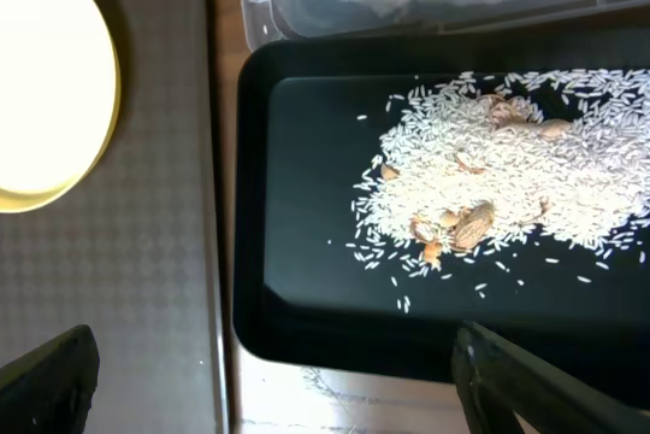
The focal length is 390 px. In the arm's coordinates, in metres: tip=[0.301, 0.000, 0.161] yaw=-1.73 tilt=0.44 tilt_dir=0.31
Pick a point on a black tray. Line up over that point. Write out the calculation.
Black tray: pixel (317, 317)
Going straight down, the gripper lands at: (321, 258)
Error right in the image: about -0.003 m
Error up in the image: about -0.041 m
Image right, in the arm's axes = (cos(yaw), sin(yaw)) = (cos(-1.73), sin(-1.73)) = (-0.159, -0.987)
Image up, in the arm's axes = (-sin(yaw), cos(yaw)) = (0.987, -0.159)
Move = error right * image right + error up * image up = -0.003 * (-0.159, -0.987) + (-0.041) * (0.987, -0.159) = (-0.040, 0.009) m
New position = tip + move = (0.301, 0.000) + (-0.040, 0.009) = (0.261, 0.009) m
Length of the move = sqrt((-0.040)^2 + 0.009^2) = 0.041 m
Lined up before moving (within 0.02 m)? 0.041 >= 0.02, so no
